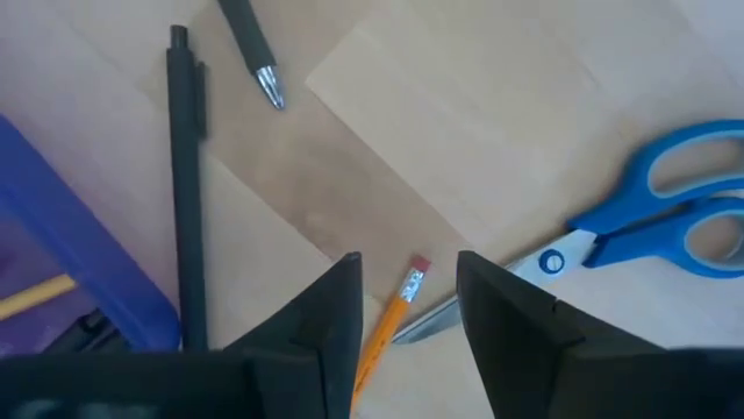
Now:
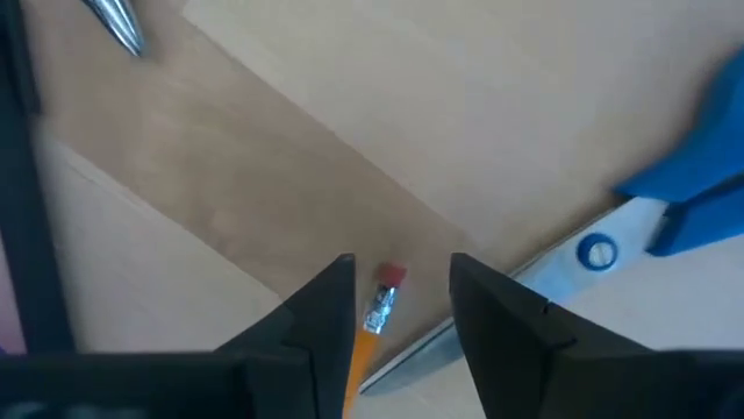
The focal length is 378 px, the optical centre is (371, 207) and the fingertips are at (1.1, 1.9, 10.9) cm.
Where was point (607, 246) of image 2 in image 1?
[558, 258]
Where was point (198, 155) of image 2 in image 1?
[302, 174]
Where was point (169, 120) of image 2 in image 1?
[287, 150]
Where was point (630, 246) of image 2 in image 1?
[572, 259]
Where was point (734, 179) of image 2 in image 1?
[640, 222]
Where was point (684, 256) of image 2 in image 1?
[605, 269]
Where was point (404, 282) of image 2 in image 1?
[429, 269]
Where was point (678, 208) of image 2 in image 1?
[603, 238]
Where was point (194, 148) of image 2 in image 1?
[300, 169]
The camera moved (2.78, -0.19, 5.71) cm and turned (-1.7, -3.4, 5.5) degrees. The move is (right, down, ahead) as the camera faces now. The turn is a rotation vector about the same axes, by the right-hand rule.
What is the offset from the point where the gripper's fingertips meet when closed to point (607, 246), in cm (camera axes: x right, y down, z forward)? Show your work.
In image 1: (558, 258)
Lens distortion: small
Without the rotation = (558, 258) rotated by (1.7, 3.4, -5.5) degrees = (590, 228)
Disparity in y = 228 − 246 = -18 px
Pixels from centre = 228 − 207 = 21 px
Depth = (focal length × move down − pixels from centre × move ahead) / disparity = (378 × (-0.19) − 21 × 5.71) / (-18) = (-71.82 − 119.91) / (-18) = -191.73 / (-18) = 10.7 cm
Right of the camera = (x − centre x) × depth / focal length = (607 − 371) × 10.7 / 378 = 6.7 cm
Down from the camera = (y − centre y) × depth / focal length = (246 − 207) × 10.7 / 378 = 1.1 cm
From the fingertips = (right, down, depth) − fingertips = (6.7, 1.1, 10.7) − (1.1, 1.9, 10.9) = (5.6, -0.8, -0.2) cm
Between the fingers? no
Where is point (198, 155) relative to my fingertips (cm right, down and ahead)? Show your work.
In image 1: (302, 174)
Lens distortion: small
Without the rotation = (302, 174) rotated by (1.7, 3.4, -5.5) degrees = (321, 169)
Disparity in x = 321 − 198 = 123 px
Pixels from centre = 321 − 371 = -50 px
Depth = (focal length × move right − pixels from centre × move ahead) / disparity = (378 × 2.78 − (-50) × 5.71) / 123 = (1050.84 − (-285.5)) / 123 = 1336.34 / 123 = 10.9 cm
Right of the camera = (x − centre x) × depth / focal length = (198 − 371) × 10.9 / 378 = -5.0 cm
Down from the camera = (y − centre y) × depth / focal length = (155 − 207) × 10.9 / 378 = -1.5 cm
From the fingertips = (right, down, depth) − fingertips = (-5.0, -1.5, 10.9) − (1.1, 1.9, 10.9) = (-6.1, -3.4, 0.0) cm
Between the fingers? no
